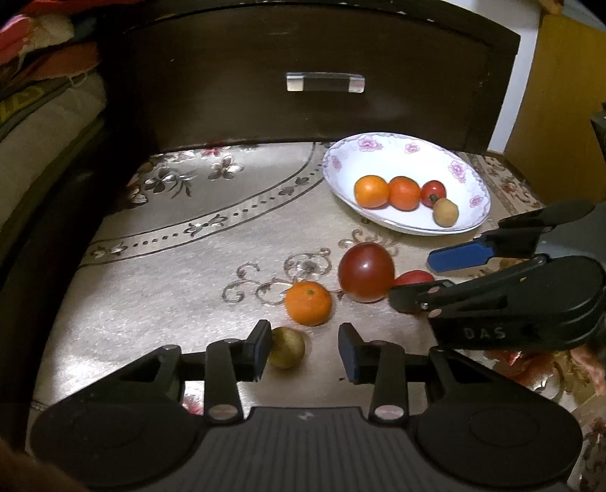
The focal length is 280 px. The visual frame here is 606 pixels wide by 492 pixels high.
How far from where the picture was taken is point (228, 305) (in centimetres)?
19.9

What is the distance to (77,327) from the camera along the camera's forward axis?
16.9 centimetres

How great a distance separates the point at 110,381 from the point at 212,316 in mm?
132

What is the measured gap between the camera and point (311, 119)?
0.337 metres

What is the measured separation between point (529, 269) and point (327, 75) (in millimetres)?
291

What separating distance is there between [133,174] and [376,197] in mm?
306

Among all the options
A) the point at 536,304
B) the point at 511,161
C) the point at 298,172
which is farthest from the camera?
the point at 511,161

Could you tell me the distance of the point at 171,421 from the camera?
0.050m

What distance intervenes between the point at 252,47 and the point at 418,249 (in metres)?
0.283

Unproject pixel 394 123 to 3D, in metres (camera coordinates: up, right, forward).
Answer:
(0.168, 0.122, 0.343)

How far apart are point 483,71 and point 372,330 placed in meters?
0.373

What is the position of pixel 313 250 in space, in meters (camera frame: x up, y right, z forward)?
(-0.004, 0.009, 0.239)

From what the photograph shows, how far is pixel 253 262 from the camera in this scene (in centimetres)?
22.9

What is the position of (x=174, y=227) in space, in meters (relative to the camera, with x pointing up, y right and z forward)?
(0.019, -0.125, 0.255)

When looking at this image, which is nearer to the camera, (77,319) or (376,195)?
(77,319)

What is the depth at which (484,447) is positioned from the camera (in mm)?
38

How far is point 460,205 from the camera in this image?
27.0 centimetres

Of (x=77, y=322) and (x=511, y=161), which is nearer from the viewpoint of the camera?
(x=77, y=322)

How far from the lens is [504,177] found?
13.35 inches

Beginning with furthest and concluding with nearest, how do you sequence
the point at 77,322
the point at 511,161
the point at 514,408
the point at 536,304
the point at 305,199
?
the point at 511,161 > the point at 305,199 > the point at 77,322 > the point at 536,304 > the point at 514,408

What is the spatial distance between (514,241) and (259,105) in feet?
1.015

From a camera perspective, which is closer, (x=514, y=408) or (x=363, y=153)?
(x=514, y=408)

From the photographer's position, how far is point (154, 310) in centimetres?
19.1
